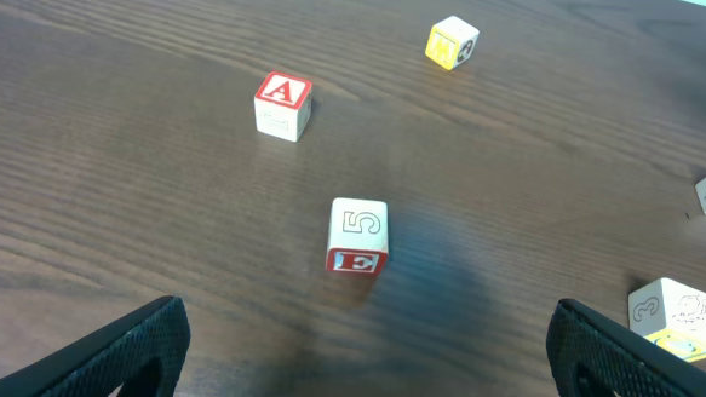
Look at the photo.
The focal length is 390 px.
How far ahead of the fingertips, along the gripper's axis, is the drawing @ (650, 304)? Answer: Close to 4 inches.
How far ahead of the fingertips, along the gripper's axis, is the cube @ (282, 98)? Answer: Close to 7 inches.
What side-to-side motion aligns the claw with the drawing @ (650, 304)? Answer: Probably 6 inches right.
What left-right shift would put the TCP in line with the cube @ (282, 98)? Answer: It comes to 2 inches left.
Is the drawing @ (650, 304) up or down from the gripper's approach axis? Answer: Go down.
